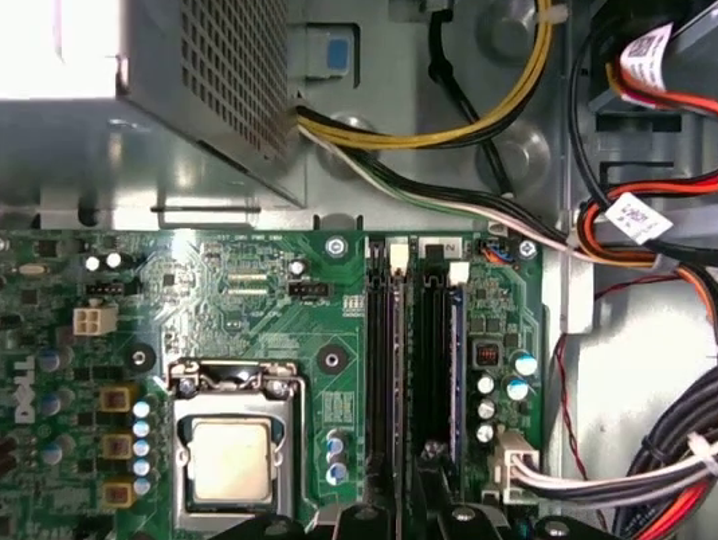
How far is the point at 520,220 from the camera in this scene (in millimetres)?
194

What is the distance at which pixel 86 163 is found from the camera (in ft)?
0.363

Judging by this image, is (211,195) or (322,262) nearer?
(211,195)

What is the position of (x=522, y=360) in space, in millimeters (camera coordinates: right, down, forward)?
(60, 33, 194)

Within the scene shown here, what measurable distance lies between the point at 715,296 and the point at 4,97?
19.0 centimetres

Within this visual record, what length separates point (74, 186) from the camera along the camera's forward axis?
0.149 metres

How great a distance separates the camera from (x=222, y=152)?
10.4 cm

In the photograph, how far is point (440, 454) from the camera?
0.184m

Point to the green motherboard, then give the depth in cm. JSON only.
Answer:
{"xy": [240, 289], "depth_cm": 20.6}

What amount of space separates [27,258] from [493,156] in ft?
0.611

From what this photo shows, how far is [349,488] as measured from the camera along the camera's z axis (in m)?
0.203

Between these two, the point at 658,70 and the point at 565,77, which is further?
the point at 565,77

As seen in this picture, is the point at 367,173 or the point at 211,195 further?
the point at 367,173

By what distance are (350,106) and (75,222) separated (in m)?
0.119

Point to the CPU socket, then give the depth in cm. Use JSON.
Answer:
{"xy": [232, 456], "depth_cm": 20.1}

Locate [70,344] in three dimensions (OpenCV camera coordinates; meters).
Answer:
(-0.112, 0.029, 0.208)

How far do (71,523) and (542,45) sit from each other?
0.241 m

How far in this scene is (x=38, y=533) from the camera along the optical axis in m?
0.210

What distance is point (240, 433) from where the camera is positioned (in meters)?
0.200
